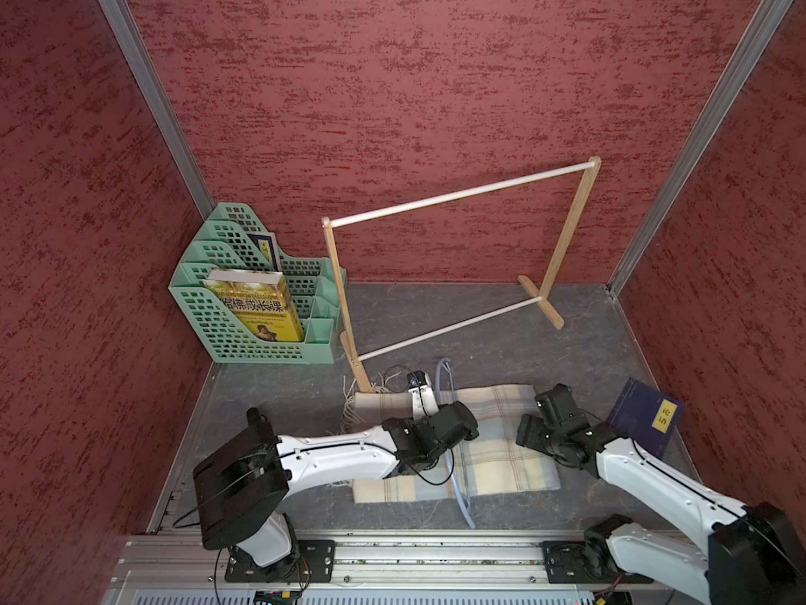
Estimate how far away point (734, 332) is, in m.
0.82
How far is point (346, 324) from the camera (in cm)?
90.1
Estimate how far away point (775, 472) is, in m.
0.73
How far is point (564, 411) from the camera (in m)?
0.69
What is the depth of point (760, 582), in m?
0.41
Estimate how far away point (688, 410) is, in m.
0.94
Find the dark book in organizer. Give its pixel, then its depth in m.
(267, 241), 1.102 m
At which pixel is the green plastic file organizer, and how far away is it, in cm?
(248, 302), 90.1 cm
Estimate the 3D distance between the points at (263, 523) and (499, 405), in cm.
61.8
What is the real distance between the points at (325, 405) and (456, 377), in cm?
34.1
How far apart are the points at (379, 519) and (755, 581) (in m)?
0.60
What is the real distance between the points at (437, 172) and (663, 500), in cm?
80.9
